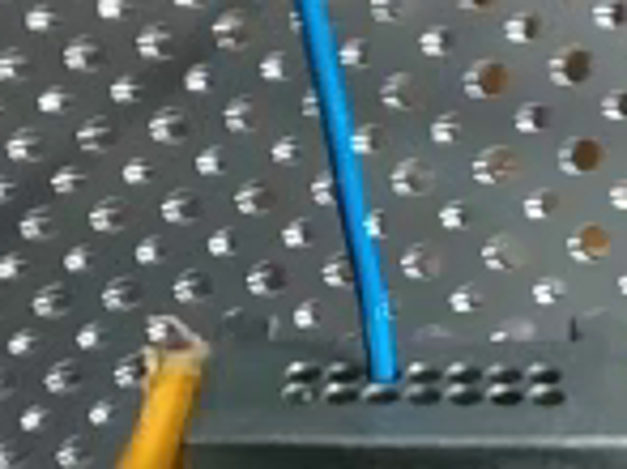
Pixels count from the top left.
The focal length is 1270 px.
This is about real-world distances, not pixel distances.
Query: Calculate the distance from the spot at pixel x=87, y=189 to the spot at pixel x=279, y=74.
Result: Approximately 59 mm
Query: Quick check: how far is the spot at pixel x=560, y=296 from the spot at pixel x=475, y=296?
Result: Approximately 21 mm
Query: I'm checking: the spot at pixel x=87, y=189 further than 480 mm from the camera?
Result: No
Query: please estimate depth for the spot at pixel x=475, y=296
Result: Approximately 303 mm
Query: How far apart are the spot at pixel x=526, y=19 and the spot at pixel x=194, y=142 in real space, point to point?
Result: Approximately 87 mm
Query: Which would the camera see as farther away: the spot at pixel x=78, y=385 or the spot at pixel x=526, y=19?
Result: The spot at pixel x=78, y=385
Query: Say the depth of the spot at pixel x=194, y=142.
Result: Approximately 320 mm
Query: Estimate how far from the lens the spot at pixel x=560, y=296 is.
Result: Approximately 295 mm
